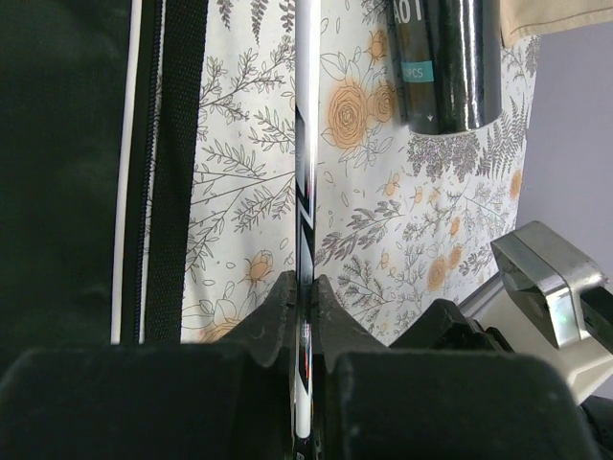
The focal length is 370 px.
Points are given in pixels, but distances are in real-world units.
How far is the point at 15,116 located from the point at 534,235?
204 millimetres

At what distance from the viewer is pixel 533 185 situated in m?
0.573

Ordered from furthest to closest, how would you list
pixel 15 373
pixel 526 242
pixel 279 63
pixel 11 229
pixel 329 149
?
pixel 329 149 → pixel 279 63 → pixel 526 242 → pixel 11 229 → pixel 15 373

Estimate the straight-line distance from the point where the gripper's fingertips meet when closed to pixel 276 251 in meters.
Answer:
0.086

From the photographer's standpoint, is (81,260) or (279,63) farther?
(279,63)

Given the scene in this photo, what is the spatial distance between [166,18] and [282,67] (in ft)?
0.219

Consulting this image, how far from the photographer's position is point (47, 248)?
134 mm

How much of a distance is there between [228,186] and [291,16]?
10.0cm

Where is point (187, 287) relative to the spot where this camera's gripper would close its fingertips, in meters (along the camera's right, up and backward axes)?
(-0.061, -0.009, -0.046)

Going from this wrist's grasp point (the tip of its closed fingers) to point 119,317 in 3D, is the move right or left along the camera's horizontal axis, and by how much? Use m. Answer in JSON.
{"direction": "left", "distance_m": 0.072}

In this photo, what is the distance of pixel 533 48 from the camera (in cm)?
45.2

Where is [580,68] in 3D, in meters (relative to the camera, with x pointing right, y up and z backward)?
(0.360, 0.218, -0.488)

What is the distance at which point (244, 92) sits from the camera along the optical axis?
194 mm

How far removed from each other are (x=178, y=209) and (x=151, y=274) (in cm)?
3.4

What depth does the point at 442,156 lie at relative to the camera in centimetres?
35.3

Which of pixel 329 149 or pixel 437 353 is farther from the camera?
pixel 329 149

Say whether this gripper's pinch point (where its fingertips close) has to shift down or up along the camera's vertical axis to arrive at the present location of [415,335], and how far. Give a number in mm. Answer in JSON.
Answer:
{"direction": "down", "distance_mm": 37}

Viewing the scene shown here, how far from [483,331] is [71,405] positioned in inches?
8.12

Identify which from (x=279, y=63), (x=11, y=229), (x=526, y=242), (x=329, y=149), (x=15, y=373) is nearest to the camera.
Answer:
(x=15, y=373)

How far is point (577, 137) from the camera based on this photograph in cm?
51.4

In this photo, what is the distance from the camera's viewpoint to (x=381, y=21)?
25.4 cm

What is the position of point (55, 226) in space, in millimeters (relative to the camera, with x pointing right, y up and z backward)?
(-92, 3, -134)

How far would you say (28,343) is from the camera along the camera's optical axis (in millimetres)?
132

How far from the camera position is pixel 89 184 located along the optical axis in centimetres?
13.9

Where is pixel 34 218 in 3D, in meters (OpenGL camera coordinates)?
(-0.096, 0.005, -0.129)

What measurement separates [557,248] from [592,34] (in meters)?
0.479

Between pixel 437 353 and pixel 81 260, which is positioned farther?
pixel 81 260
